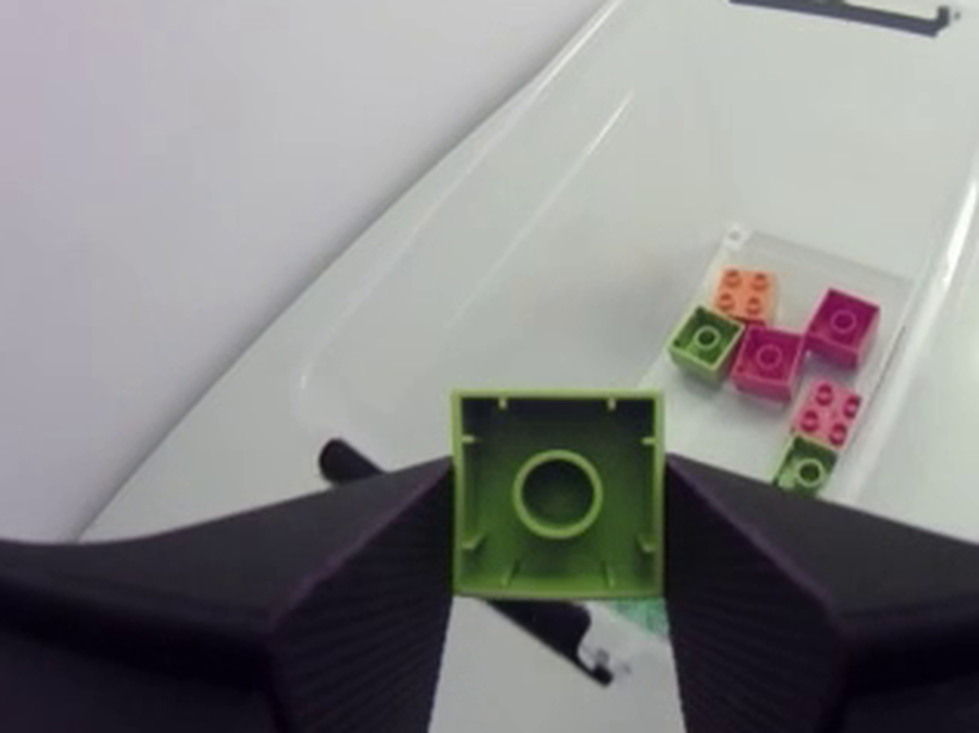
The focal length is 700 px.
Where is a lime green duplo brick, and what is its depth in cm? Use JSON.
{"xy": [558, 494], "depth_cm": 10.3}
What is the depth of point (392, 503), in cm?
7.5
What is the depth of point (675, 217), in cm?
38.6
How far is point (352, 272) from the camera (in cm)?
54.1
